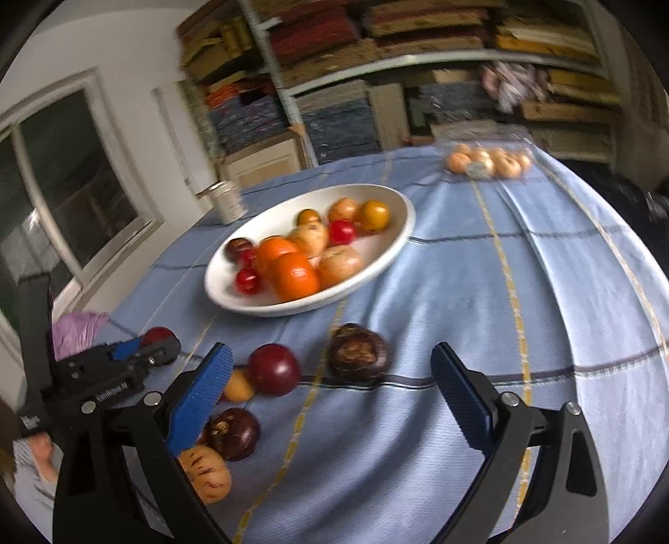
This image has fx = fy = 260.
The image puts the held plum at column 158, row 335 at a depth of 19 centimeters.
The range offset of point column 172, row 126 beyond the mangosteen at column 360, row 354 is 101 centimeters.
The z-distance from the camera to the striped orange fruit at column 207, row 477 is 11 centimeters.
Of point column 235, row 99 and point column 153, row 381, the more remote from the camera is point column 235, row 99.
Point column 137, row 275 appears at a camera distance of 109 centimeters.
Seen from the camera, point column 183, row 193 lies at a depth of 135 centimeters.
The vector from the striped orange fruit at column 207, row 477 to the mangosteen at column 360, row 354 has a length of 13 centimeters.
